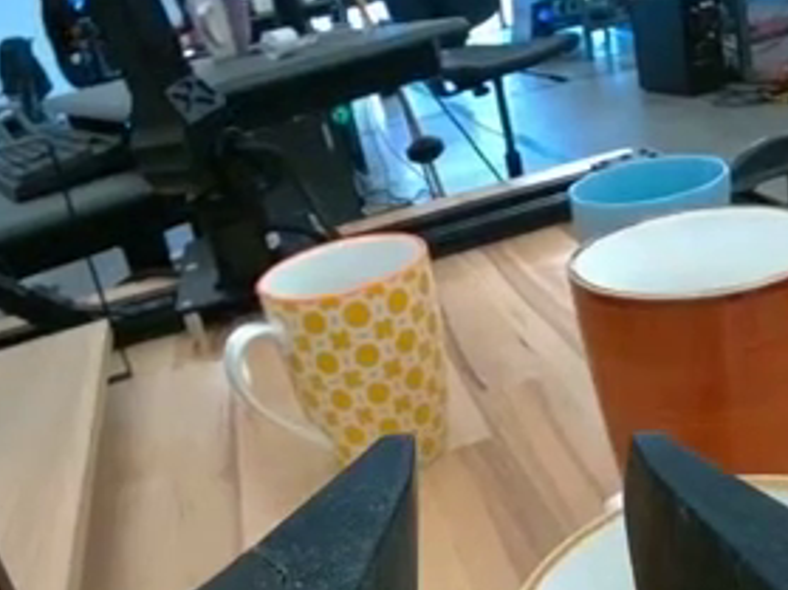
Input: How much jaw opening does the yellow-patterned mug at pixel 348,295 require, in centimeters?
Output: Approximately 10.3 cm
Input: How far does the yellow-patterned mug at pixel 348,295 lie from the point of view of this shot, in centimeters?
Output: Approximately 41.5 cm
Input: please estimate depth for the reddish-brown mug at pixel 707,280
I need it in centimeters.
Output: Approximately 31.1 cm
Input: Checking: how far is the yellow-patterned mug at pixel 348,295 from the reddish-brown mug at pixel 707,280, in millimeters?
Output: Approximately 170 mm
